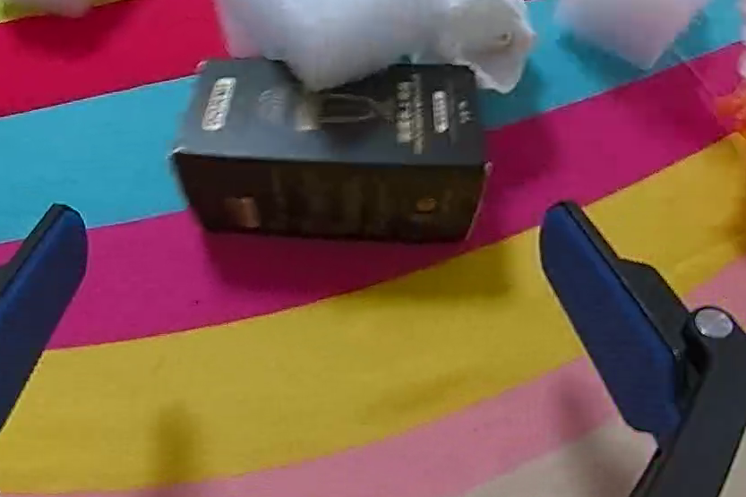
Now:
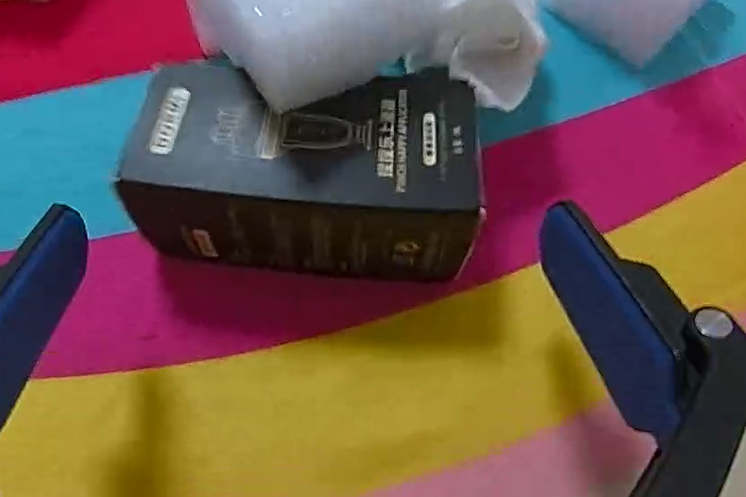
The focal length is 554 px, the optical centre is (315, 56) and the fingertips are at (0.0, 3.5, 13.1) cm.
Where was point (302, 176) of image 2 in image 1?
[335, 144]
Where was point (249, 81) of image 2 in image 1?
[286, 69]
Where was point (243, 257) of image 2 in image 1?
[279, 225]
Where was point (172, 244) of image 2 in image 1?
[215, 218]
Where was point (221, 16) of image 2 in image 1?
[258, 18]
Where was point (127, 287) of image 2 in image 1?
[172, 261]
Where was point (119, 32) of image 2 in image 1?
[150, 43]
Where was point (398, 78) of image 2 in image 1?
[410, 66]
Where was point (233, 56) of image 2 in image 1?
[269, 51]
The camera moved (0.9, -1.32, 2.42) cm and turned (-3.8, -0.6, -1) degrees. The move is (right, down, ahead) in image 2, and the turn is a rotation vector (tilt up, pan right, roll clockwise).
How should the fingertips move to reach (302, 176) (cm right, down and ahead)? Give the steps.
Same point in image 1: (335, 144)
Lens distortion: small
With the camera's turn undone = (335, 144) rotated by (3.8, 0.6, 1) degrees = (339, 107)
Shift in y = 107 - 176 = -69 px
Pixels from centre = 107 - 56 = 51 px
Depth = (focal length * move down - pixels from centre * move ahead) / shift = (554 * (-1.32) - 51 * 2.42) / (-69) = (-731.28 - 123.42) / (-69) = -854.7 / (-69) = 12.4 cm
Right of the camera = (x - centre x) * depth / focal length = (302 - 315) * 12.4 / 554 = -0.3 cm
Down from the camera = (y - centre y) * depth / focal length = (176 - 56) * 12.4 / 554 = 2.7 cm
Offset = (right, down, depth) - fingertips = (-0.3, 2.7, 12.4) - (0.0, 3.5, 13.1) = (-0.3, -0.8, -0.7) cm
Between the fingers? yes
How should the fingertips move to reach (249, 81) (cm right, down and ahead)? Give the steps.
Same point in image 1: (286, 69)
Lens distortion: small
With the camera's turn undone = (286, 69) rotated by (3.8, 0.6, 1) degrees = (292, 32)
Shift in y = 32 - 81 = -49 px
Pixels from centre = 32 - 56 = -24 px
Depth = (focal length * move down - pixels from centre * move ahead) / shift = (554 * (-1.32) - (-24) * 2.42) / (-49) = (-731.28 - (-58.08)) / (-49) = -673.2 / (-49) = 13.7 cm
Right of the camera = (x - centre x) * depth / focal length = (249 - 315) * 13.7 / 554 = -1.6 cm
Down from the camera = (y - centre y) * depth / focal length = (81 - 56) * 13.7 / 554 = 0.6 cm
Offset = (right, down, depth) - fingertips = (-1.6, 0.6, 13.7) - (0.0, 3.5, 13.1) = (-1.6, -2.9, 0.6) cm
Between the fingers? no
